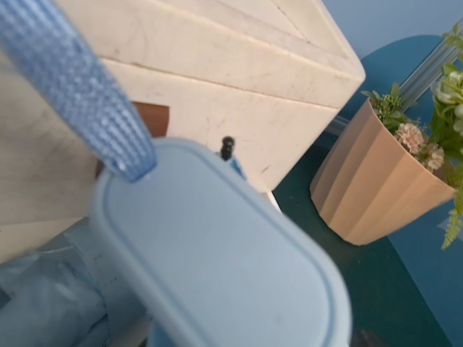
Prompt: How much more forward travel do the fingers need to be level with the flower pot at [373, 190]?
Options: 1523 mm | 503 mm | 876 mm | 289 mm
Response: 289 mm

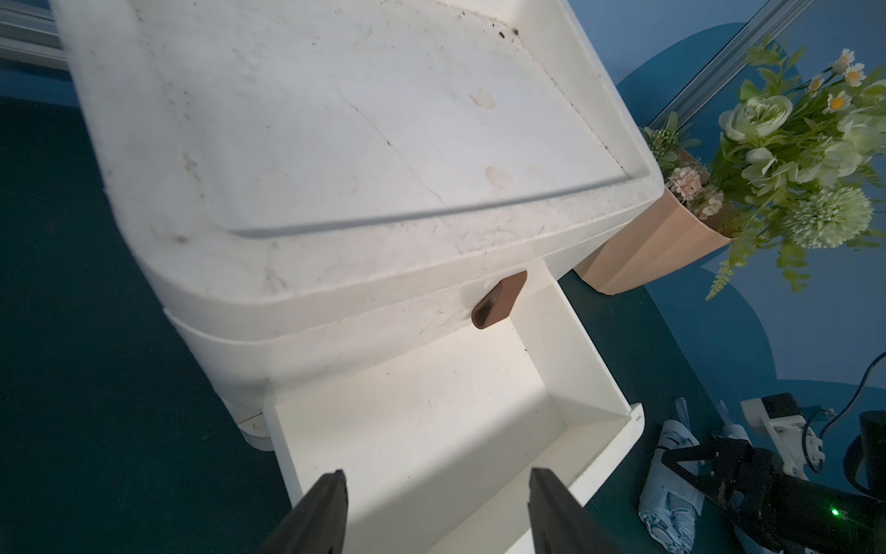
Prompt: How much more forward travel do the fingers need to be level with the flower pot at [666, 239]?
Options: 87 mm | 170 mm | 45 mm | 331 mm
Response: 331 mm

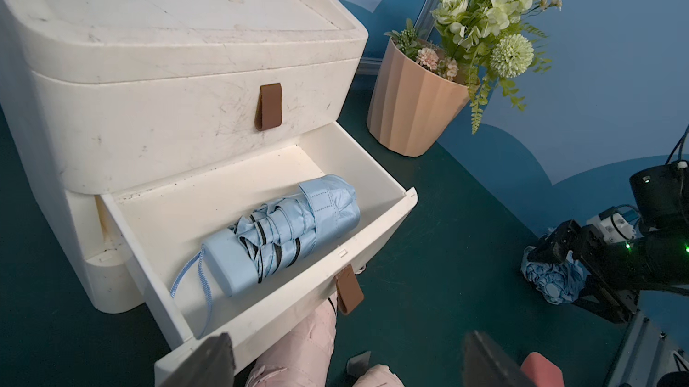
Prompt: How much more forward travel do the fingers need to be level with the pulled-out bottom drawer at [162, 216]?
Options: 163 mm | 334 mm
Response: 163 mm

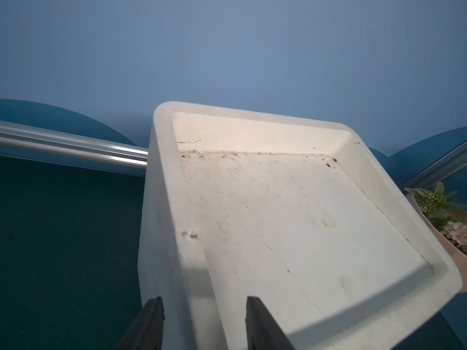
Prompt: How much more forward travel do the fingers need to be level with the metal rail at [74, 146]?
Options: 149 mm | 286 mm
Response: 286 mm

